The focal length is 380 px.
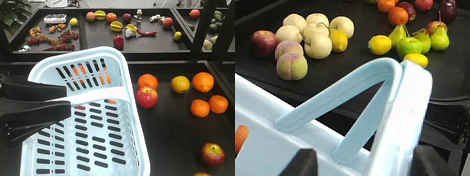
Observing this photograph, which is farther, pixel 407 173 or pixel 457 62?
pixel 457 62

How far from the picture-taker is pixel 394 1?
1.548 metres

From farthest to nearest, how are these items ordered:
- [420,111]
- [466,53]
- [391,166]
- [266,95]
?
[466,53]
[266,95]
[420,111]
[391,166]

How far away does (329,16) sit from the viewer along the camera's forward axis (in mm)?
1449

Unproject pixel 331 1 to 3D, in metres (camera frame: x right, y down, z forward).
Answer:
(-0.086, -0.359, 1.585)

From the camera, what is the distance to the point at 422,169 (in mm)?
102

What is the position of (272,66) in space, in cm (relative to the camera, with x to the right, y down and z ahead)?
(-21.4, -5.8, 105.0)

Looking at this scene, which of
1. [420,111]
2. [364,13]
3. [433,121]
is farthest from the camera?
[364,13]

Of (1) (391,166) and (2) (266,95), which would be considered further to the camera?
(2) (266,95)

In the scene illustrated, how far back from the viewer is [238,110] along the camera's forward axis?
25.2 centimetres

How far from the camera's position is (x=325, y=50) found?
1109 millimetres

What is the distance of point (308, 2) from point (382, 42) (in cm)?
42.9

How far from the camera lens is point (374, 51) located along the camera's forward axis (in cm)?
121.2

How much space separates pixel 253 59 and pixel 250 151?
826mm

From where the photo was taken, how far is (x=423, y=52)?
123.4cm

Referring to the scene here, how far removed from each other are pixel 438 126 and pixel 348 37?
811 millimetres

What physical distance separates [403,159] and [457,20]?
1.593 metres

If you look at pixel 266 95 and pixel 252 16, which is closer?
pixel 266 95

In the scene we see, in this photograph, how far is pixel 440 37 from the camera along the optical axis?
4.209 ft

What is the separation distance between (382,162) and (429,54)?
1.214 meters

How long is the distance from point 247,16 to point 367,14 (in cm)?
52.1

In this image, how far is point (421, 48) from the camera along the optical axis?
3.927ft

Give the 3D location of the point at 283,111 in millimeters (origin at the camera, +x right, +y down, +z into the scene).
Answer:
(-45, 15, 252)
